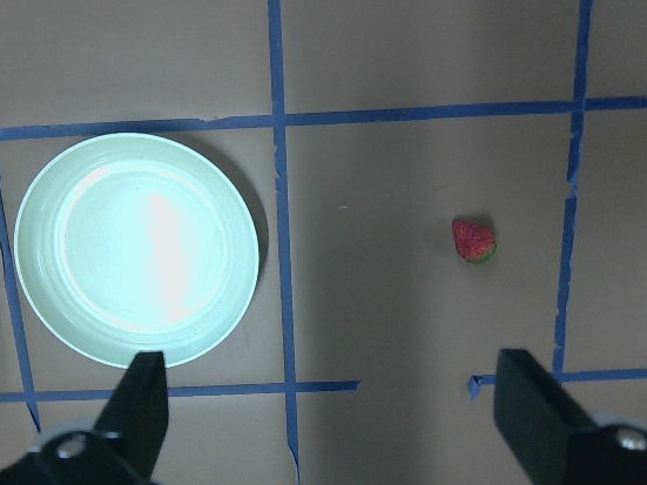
Q1. Which side of the strawberry at [474, 238] is its near side to the gripper, right or left, as the camera sees it?
A1. left

Q2. If an object at the centre and the pale mint plate at [137, 258] were listed from left to right, would the pale mint plate at [137, 258] be listed before or after the centre object?
A2. before

